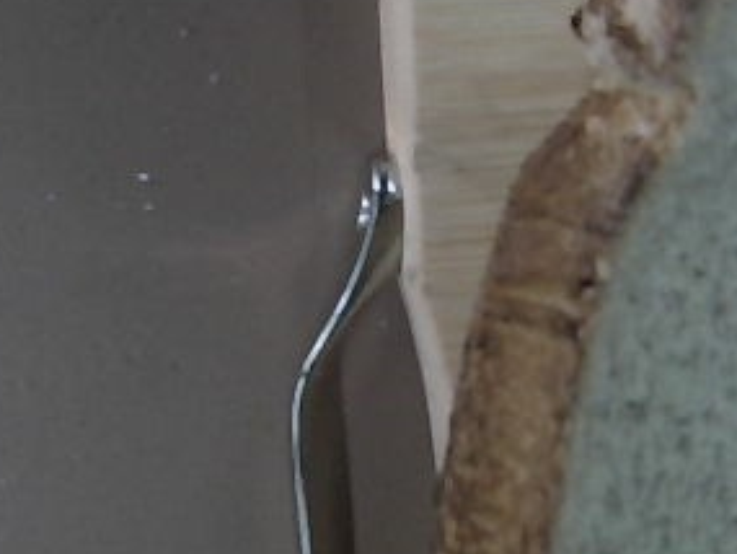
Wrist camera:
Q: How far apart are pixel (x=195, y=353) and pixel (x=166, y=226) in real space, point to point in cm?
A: Just about 2 centimeters.
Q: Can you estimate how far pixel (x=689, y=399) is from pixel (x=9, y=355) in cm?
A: 10 centimeters or so.
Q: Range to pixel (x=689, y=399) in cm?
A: Around 15 centimeters.
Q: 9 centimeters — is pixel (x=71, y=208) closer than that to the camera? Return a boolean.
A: False
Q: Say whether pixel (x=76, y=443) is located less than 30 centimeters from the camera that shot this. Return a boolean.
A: True
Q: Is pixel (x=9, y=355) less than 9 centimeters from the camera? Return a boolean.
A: False
